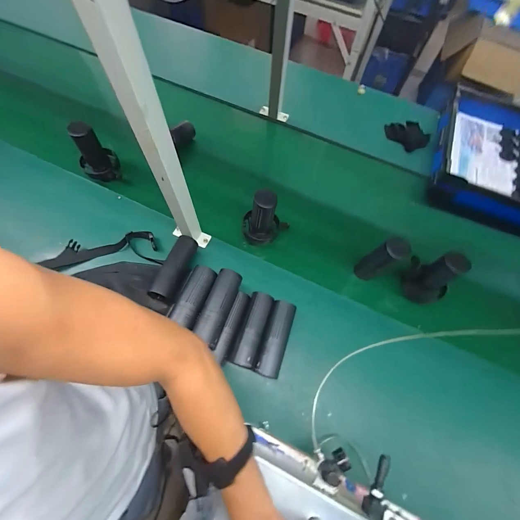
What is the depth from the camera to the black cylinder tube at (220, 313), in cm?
55.8
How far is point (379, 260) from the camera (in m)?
0.588
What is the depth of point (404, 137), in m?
0.877
